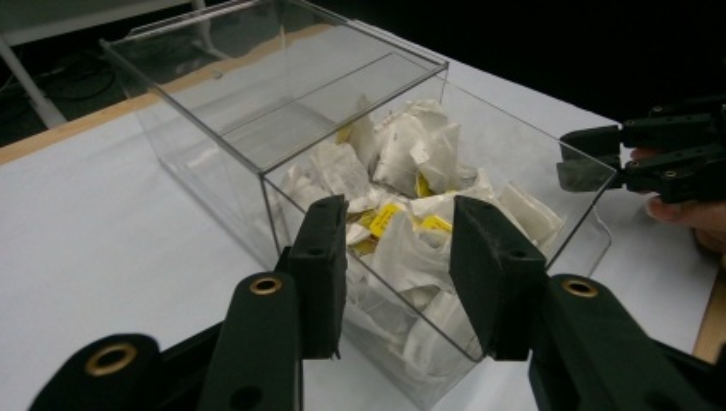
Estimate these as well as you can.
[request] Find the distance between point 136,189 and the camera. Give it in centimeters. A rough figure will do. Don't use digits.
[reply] Thirty-two centimetres.
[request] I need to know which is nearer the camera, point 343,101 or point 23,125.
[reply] Point 343,101.
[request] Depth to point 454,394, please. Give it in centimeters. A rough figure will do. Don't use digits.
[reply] Twenty-two centimetres.
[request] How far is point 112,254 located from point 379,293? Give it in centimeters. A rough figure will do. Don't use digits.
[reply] Twenty-two centimetres.
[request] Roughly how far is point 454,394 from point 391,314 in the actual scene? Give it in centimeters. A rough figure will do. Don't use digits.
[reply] Nine centimetres.
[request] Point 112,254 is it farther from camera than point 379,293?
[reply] Yes.
